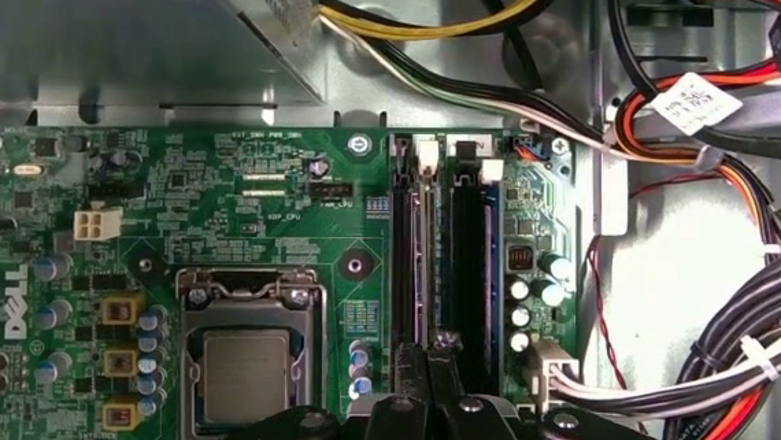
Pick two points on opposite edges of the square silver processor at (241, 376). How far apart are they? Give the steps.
True span ≈ 3.0 cm
Edge pixels: (203, 376), (289, 376)
Span in pixels = 289 − 203 = 86 px
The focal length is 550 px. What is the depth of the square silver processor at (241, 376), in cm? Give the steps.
Depth = focal length × true span ÷ span in pixels = 550 × 3.0 ÷ 86 = 19.2 cm
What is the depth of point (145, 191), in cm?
19.5
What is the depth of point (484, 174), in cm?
17.8
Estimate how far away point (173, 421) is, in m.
0.193
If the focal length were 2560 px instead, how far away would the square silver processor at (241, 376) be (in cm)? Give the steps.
Depth = focal length × true span ÷ span in pixels = 2560 × 3.0 ÷ 86 = 89.3 cm
